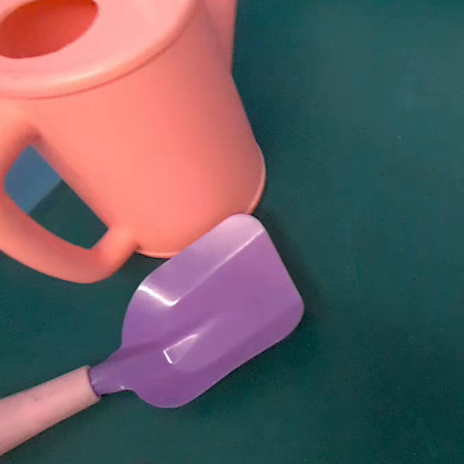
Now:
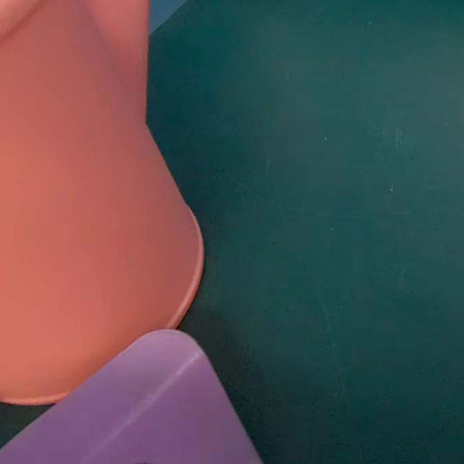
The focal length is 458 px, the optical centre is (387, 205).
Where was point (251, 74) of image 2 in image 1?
[304, 44]
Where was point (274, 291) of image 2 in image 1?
[313, 202]
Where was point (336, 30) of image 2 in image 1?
[372, 9]
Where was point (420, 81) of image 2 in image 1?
[434, 55]
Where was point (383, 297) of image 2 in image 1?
[388, 211]
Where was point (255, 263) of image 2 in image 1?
[302, 183]
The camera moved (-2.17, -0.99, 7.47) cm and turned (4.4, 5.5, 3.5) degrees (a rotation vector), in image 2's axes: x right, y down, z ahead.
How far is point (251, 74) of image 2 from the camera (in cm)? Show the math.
Same point in image 1: (304, 44)
Lens distortion: small, but non-square pixels can throw off triangulation
Depth by eye ≈ 25.4 cm
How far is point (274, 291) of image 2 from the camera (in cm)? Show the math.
Same point in image 1: (313, 202)
Lens distortion: small, but non-square pixels can throw off triangulation
Depth by eye ≈ 18.1 cm
